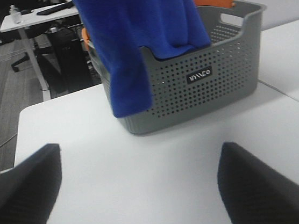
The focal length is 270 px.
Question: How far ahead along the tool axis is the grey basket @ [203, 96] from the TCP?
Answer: Approx. 32.1 cm.

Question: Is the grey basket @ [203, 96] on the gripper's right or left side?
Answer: Right.

